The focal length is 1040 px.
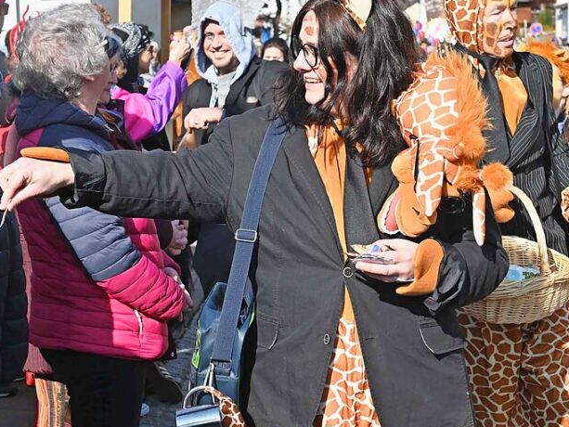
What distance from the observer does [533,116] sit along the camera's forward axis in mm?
3722

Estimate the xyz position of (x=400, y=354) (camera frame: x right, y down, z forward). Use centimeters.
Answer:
(29, 35, 261)

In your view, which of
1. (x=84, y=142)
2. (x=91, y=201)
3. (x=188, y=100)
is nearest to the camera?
(x=91, y=201)

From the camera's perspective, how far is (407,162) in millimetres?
2529

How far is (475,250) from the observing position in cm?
264

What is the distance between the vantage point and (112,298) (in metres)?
3.41

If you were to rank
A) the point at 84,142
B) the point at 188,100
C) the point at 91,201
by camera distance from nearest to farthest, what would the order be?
1. the point at 91,201
2. the point at 84,142
3. the point at 188,100

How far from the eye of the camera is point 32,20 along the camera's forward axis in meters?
3.50

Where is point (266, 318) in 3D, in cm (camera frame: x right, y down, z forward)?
(-5, 27, 268)

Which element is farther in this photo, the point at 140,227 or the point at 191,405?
the point at 140,227

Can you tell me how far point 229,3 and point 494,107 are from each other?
10.2ft

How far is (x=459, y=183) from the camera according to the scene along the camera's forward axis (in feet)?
8.25

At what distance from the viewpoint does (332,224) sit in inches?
103

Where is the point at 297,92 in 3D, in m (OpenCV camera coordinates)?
(0.03, -0.32, 2.74)

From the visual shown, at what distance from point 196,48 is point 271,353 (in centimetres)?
443

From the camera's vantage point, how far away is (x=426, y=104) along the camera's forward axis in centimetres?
254

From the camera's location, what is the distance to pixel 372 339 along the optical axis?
260 cm

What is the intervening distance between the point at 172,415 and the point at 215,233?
1644 millimetres

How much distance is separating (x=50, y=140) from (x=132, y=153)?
0.66 metres

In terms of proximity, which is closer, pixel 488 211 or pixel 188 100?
pixel 488 211

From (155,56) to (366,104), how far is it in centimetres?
682

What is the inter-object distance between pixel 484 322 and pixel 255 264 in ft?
4.09

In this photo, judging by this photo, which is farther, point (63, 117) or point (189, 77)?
point (189, 77)
